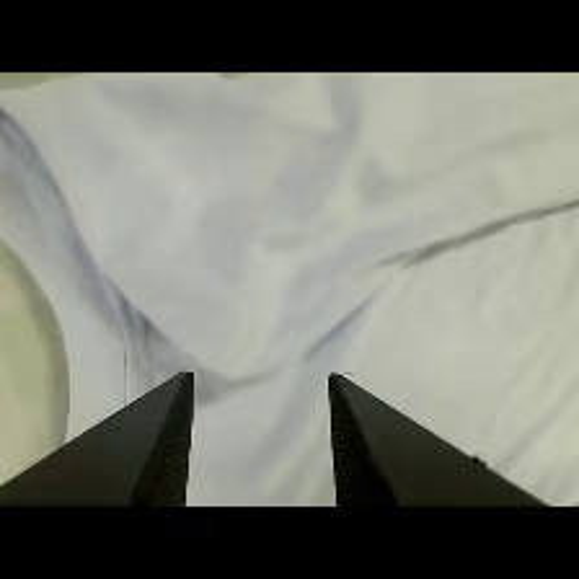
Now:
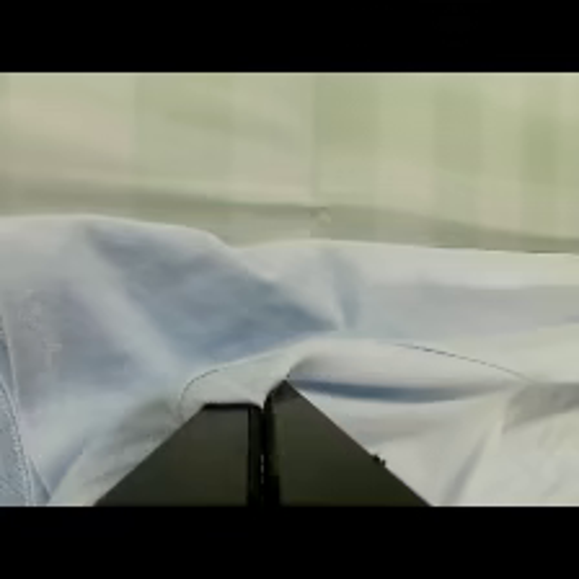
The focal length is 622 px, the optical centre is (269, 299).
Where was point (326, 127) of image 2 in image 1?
out of view
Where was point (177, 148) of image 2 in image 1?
out of view
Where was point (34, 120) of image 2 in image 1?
out of view
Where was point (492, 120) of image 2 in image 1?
out of view
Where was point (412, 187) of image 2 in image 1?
out of view
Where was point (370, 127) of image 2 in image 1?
out of view
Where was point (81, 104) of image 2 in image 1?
out of view
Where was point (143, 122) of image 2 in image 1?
out of view
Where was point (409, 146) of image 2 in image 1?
out of view
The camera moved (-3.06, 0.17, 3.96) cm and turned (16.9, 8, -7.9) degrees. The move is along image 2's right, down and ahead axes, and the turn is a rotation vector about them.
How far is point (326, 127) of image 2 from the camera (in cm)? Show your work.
Match in image 1: out of view, so can't triangulate
Depth by eye ≈ 25.5 cm
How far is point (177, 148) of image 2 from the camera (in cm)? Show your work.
Match in image 1: out of view, so can't triangulate
Depth by eye ≈ 21.4 cm
